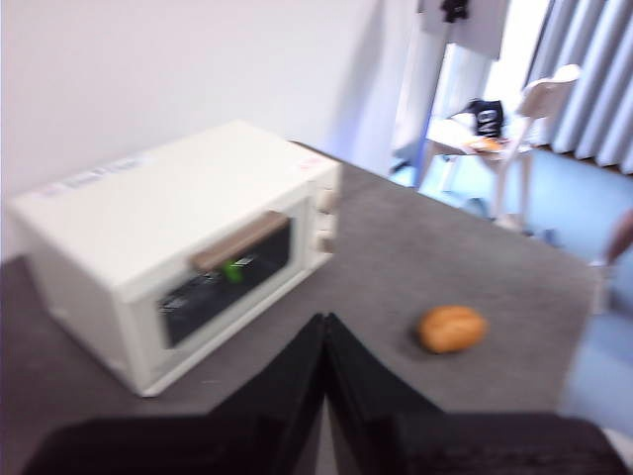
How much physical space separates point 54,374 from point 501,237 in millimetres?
782

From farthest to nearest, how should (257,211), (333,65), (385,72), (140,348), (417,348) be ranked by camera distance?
1. (385,72)
2. (333,65)
3. (417,348)
4. (257,211)
5. (140,348)

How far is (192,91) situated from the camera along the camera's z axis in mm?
877

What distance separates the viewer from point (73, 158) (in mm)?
741

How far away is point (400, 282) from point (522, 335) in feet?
0.662

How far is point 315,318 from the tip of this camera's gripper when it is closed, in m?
0.010

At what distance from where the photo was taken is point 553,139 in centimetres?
312.8

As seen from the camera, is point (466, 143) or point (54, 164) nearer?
point (54, 164)

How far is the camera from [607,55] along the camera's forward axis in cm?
274.1

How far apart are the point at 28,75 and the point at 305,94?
2.203 ft

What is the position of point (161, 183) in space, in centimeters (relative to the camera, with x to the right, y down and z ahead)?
(-20.2, -6.8, 56.0)

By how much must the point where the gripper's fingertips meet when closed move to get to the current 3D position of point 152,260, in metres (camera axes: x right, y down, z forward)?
(-0.171, -0.007, 0.324)

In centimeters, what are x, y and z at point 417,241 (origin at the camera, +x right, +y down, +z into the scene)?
(17.9, 0.7, 85.4)

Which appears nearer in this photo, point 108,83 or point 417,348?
point 417,348

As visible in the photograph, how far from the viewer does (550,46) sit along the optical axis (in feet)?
9.499

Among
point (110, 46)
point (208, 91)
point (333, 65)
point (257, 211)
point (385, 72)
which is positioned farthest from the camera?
point (385, 72)

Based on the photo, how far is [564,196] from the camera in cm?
268.3

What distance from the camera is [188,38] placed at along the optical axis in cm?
81.7

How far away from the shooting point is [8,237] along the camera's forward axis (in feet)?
2.353

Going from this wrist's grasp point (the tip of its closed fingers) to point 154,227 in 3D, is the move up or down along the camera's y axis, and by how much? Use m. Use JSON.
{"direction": "up", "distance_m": 0.042}

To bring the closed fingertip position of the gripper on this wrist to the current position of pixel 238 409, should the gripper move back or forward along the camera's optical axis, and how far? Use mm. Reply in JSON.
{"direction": "back", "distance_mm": 43}

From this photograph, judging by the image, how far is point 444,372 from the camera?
61.8 cm

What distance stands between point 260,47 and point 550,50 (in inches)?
103.82

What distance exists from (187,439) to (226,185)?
0.535 metres

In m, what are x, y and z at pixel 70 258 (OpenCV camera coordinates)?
(-0.253, 0.021, 0.451)

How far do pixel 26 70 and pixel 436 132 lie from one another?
174.4 centimetres

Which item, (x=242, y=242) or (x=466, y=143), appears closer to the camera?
(x=242, y=242)
